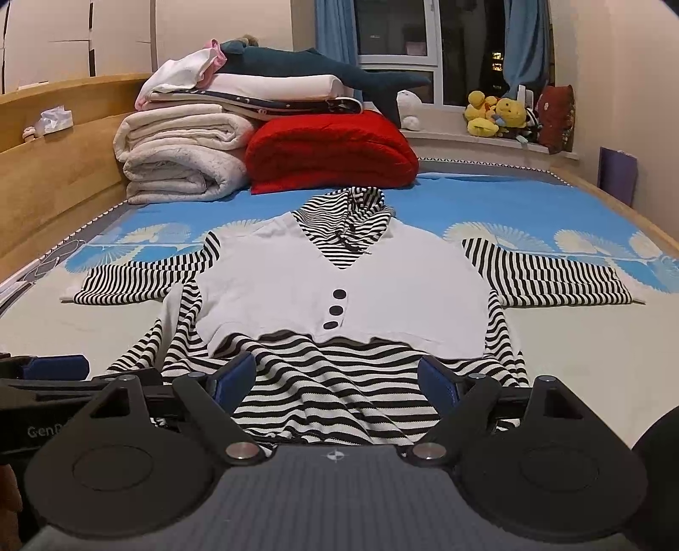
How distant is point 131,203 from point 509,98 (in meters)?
2.209

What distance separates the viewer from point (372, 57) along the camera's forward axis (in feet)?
5.981

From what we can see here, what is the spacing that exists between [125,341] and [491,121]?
1.696m

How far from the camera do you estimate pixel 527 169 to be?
129.0 cm

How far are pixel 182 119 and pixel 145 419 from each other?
1.229 metres

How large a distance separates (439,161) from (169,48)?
159.5cm

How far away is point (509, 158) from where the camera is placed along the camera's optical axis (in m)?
1.307

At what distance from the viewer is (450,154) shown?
1356 millimetres

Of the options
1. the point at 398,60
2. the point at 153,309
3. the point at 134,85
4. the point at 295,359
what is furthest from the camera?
the point at 398,60

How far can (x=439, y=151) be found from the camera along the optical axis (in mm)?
1359

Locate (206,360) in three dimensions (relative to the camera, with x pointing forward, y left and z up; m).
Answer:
(0.371, 0.167, -0.093)

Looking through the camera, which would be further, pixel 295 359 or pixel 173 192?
pixel 173 192

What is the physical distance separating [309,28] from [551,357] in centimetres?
204.0

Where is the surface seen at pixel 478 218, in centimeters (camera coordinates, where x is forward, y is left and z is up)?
(76.0, -37.0, 18.1)

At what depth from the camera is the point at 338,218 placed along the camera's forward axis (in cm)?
76.7

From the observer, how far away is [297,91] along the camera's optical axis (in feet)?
3.085

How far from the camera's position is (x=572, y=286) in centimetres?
45.8

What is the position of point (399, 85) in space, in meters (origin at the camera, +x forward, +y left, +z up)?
(0.957, -0.223, 0.729)

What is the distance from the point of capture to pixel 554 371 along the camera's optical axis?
32.6 cm

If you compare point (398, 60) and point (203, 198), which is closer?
point (203, 198)

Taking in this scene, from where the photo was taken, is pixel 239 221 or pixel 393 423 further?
pixel 239 221

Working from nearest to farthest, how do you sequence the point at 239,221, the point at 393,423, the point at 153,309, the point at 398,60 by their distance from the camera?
the point at 393,423 → the point at 153,309 → the point at 239,221 → the point at 398,60

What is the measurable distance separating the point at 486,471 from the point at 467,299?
17.97 inches
